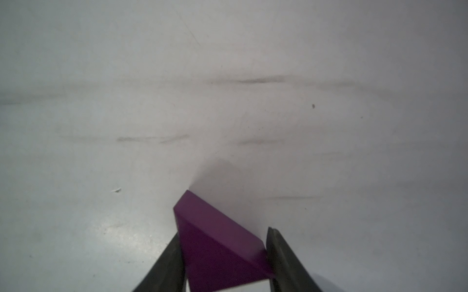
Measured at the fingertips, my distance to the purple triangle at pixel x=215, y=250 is 2 cm.
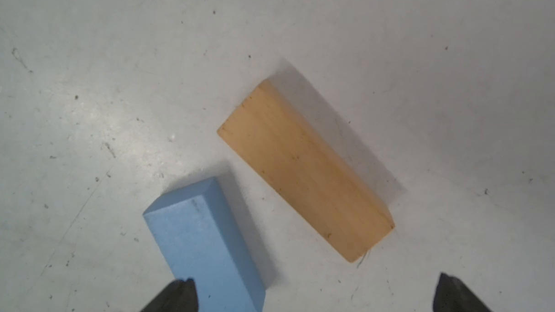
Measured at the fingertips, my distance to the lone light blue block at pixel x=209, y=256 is 5 cm.
